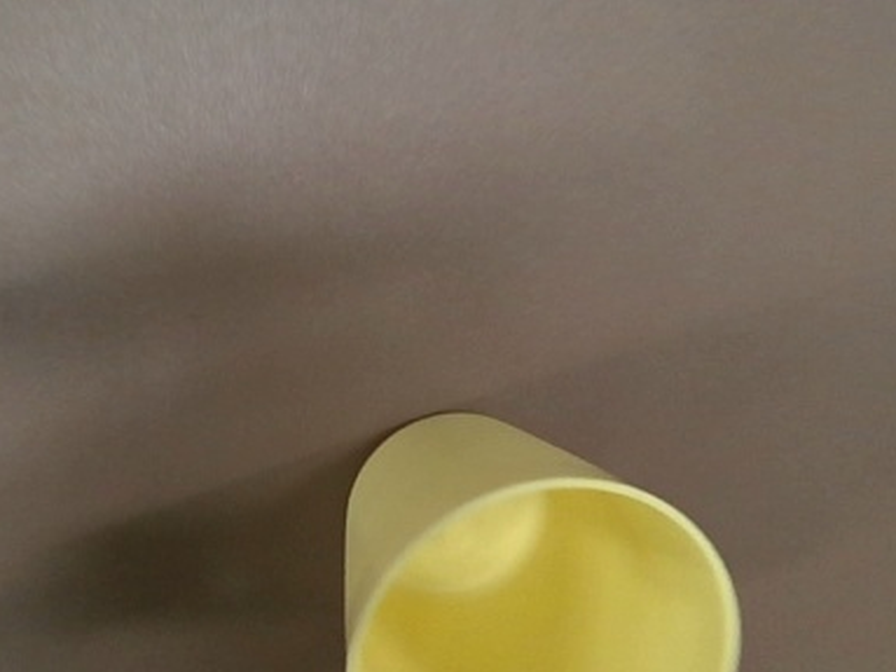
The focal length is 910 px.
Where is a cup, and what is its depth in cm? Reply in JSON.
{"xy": [532, 602], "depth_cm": 24.3}
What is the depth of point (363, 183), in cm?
22.2
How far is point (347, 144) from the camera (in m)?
0.219
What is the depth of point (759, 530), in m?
0.266
